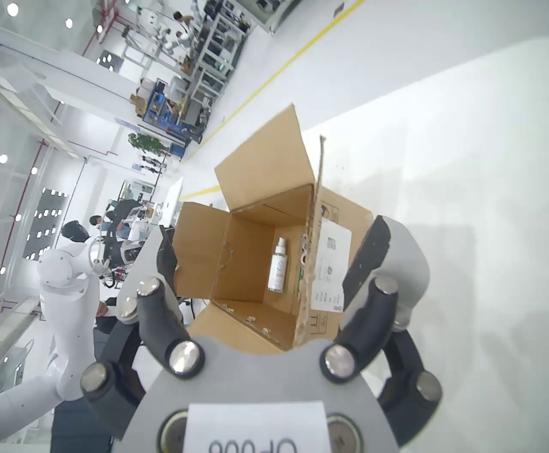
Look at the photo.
Estimate the camera's range to the surface at (209, 17). A rough figure will do.
roughly 13 feet
In the actual world, the surface at (209, 17) is how far from the surface at (85, 136)? A rough figure will do.
roughly 15 feet
The surface at (85, 136) — depth? A rough figure will do.
roughly 18 feet
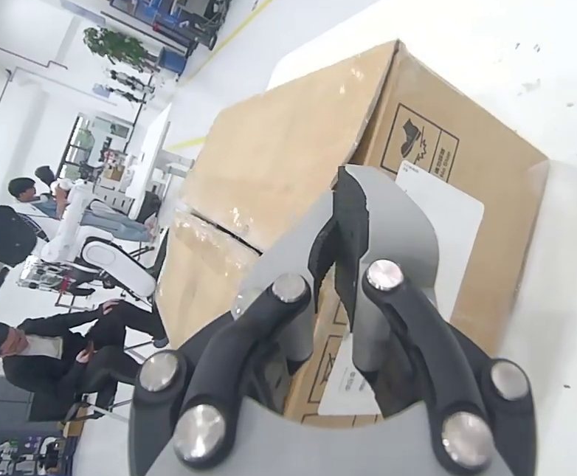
Estimate the camera's range to the surface at (439, 23). A rough figure will do.
roughly 1 foot
In the actual world, the surface at (277, 36) is how far from the surface at (69, 257)? A rough figure will do.
roughly 7 feet
The surface at (69, 257) — depth? A rough figure will do.
roughly 7 feet
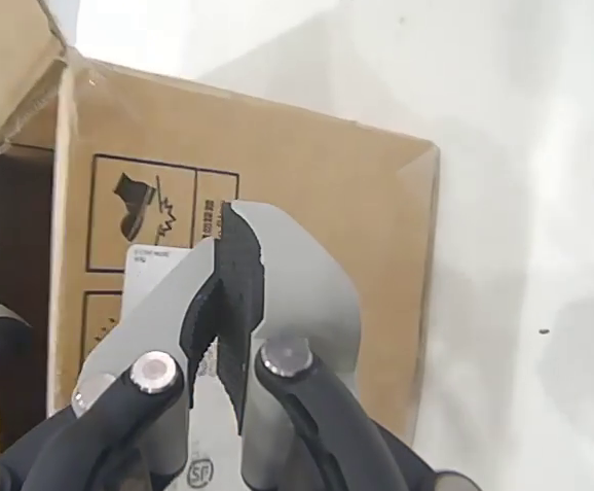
In the actual world, the surface at (232, 71) is how far from the surface at (517, 459)? A rough figure will do.
roughly 1 foot
